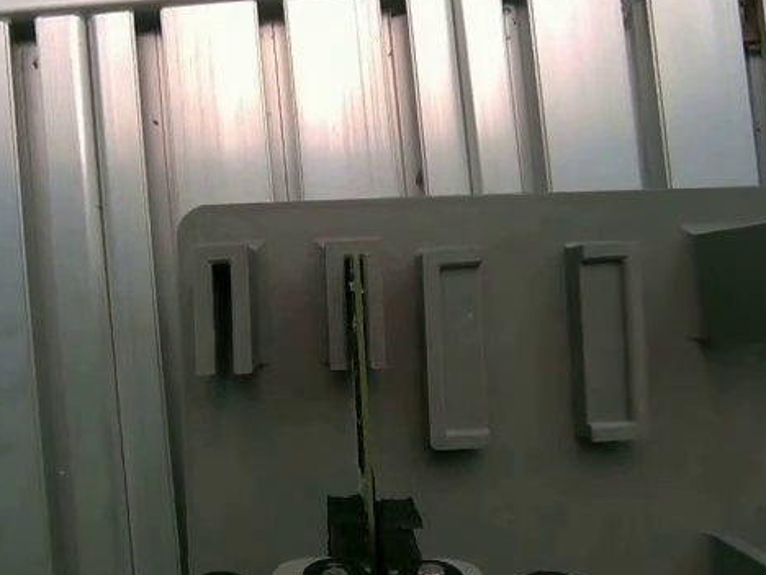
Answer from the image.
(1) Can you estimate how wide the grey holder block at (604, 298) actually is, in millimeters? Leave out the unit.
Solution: 20
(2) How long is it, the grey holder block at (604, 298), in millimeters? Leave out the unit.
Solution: 58
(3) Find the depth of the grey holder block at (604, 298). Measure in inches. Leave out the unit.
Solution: 7.6
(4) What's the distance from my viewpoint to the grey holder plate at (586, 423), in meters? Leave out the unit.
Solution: 0.192
